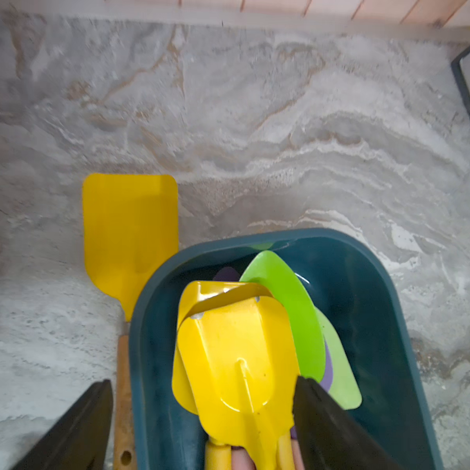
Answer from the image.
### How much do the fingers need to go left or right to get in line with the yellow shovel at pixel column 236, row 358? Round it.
2 cm right

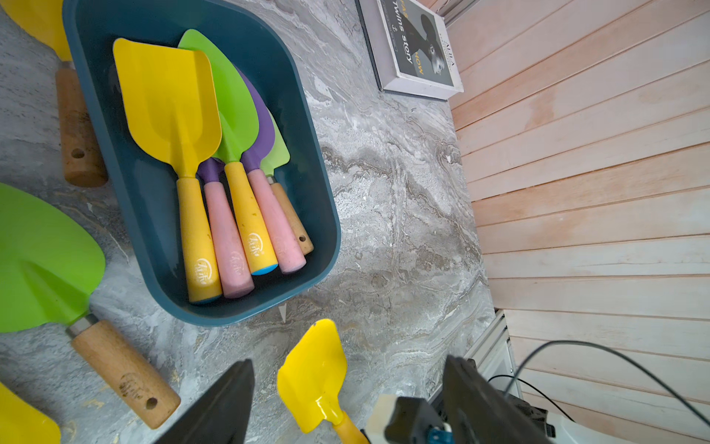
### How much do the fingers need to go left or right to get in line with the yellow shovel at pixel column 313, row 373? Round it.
3 cm left

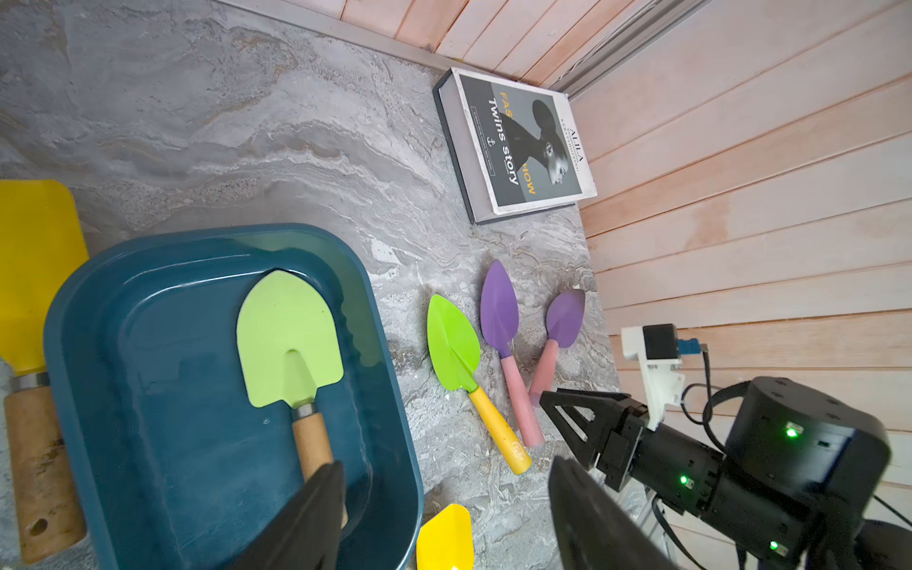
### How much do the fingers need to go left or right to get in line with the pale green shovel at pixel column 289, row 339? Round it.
13 cm left

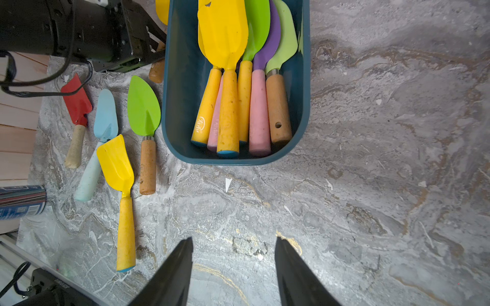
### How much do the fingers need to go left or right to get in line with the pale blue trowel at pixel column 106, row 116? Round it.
25 cm left

